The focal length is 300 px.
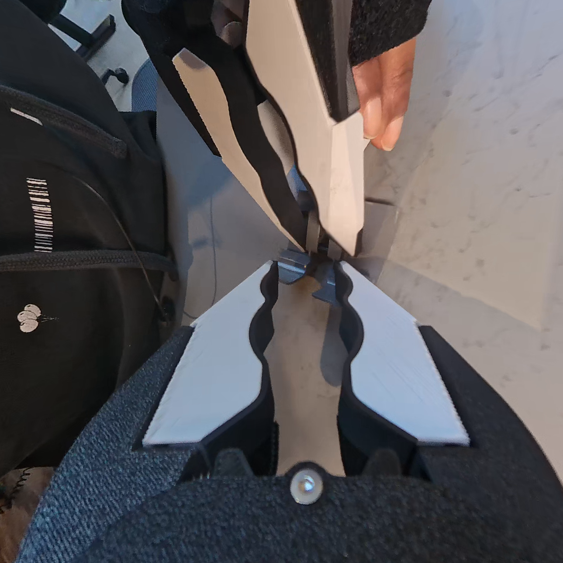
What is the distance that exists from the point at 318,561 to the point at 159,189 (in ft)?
0.877

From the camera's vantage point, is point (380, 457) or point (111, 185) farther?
point (111, 185)

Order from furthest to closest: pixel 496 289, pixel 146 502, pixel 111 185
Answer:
pixel 111 185 > pixel 496 289 > pixel 146 502

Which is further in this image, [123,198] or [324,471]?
[123,198]

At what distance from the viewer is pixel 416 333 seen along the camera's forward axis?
0.087 metres

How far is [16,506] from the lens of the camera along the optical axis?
85.18 inches

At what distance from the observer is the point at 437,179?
0.439ft

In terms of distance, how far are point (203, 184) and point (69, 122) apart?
0.086 metres

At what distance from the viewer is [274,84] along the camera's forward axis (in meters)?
0.105

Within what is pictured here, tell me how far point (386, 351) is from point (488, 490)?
1.48 inches

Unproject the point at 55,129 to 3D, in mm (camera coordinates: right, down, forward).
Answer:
(-142, -96, 210)

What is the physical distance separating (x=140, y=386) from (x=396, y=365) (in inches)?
2.60

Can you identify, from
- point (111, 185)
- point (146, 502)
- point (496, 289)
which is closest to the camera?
point (146, 502)

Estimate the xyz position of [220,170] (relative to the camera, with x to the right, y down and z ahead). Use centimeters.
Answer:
(-4.3, -8.2, 23.2)

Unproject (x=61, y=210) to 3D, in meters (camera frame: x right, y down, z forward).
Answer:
(-0.140, -0.045, 0.210)

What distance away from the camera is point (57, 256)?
0.648ft

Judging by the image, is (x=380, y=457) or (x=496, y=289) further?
(x=496, y=289)

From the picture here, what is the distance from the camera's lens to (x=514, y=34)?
0.119 metres

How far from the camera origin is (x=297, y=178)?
0.186 meters

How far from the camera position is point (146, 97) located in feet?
1.329

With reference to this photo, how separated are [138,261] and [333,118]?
0.167m

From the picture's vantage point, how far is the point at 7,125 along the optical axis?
197 millimetres

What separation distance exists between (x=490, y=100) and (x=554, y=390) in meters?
0.122
